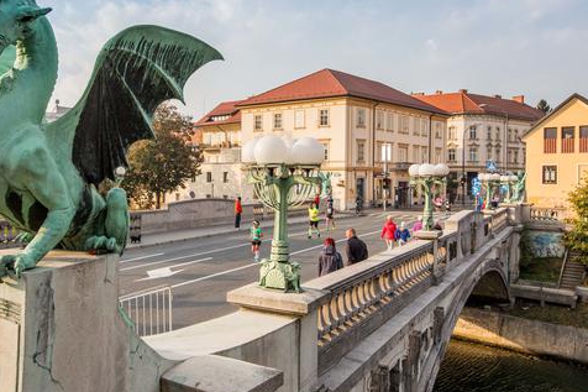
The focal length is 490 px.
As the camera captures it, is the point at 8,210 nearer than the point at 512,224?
Yes

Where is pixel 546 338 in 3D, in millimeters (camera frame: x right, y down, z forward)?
(10651, 6004, 22382)

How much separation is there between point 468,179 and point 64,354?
65971 millimetres

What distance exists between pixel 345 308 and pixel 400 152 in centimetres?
4558

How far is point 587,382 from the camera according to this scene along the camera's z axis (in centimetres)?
2034

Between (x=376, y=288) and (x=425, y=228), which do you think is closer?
(x=376, y=288)

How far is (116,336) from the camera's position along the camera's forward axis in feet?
8.73

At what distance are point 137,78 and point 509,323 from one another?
77.0ft

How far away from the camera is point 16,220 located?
2.57 m

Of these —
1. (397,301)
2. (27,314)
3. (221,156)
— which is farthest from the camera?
(221,156)

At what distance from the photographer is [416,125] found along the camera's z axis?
5294 centimetres

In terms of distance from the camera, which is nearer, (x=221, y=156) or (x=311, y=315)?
(x=311, y=315)

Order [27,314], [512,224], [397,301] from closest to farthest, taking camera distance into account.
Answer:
1. [27,314]
2. [397,301]
3. [512,224]

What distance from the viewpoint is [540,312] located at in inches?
965

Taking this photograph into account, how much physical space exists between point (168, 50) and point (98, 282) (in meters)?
1.58

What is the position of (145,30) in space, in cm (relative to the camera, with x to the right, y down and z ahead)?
(-93, -103, 294)

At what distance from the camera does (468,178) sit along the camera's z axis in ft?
210

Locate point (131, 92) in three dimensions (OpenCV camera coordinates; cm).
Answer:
(-106, -68, 310)

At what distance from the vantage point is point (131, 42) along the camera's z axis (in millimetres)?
2903

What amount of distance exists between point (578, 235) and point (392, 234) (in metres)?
17.1

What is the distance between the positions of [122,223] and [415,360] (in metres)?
7.62

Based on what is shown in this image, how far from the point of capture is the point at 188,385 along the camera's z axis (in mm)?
2888

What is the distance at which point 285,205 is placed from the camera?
249 inches
